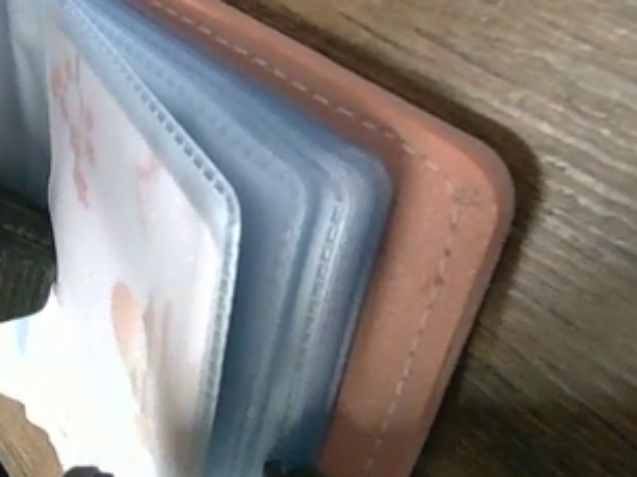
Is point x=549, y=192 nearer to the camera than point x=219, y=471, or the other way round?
point x=549, y=192

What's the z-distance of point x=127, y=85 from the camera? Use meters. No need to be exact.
0.09

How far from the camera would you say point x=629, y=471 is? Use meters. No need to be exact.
0.07

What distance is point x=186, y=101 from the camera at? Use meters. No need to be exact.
0.08

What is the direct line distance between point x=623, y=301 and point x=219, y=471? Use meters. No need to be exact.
0.05

